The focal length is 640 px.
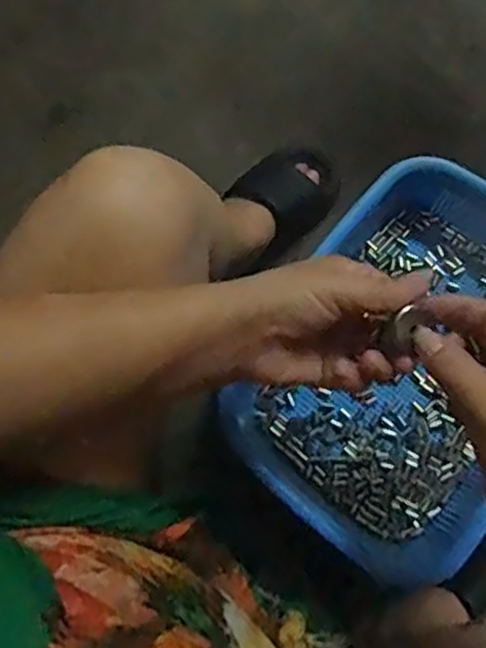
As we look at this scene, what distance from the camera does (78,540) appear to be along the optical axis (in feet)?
1.433

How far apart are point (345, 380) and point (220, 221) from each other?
0.166 metres

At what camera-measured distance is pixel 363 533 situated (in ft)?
1.762

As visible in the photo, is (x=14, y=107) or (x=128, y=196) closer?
(x=128, y=196)

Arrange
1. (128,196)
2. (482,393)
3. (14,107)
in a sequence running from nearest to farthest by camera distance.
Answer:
(482,393) → (128,196) → (14,107)

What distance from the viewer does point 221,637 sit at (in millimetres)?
437

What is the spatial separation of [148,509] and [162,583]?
58 mm

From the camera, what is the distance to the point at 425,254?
0.572 meters

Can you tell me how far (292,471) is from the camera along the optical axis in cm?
55.1

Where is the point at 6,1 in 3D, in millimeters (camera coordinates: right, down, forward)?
(-375, -510, 950)

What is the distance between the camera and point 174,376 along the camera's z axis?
1.250 ft

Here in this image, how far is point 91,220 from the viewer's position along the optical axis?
396 mm

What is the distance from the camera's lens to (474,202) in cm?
57.0

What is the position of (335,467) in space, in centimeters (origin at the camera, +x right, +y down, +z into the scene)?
(7.5, 10.7, 54.7)

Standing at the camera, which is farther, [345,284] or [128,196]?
[128,196]

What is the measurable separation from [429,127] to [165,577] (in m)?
0.748

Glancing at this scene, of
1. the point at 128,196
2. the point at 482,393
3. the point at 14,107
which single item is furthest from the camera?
the point at 14,107

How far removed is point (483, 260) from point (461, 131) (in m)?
0.449

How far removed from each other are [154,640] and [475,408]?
0.212m

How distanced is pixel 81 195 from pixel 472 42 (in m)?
0.760

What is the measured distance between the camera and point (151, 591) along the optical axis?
1.404 ft

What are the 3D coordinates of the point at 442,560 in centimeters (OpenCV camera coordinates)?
(14.8, 16.6, 51.6)

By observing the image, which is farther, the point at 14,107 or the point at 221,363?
the point at 14,107
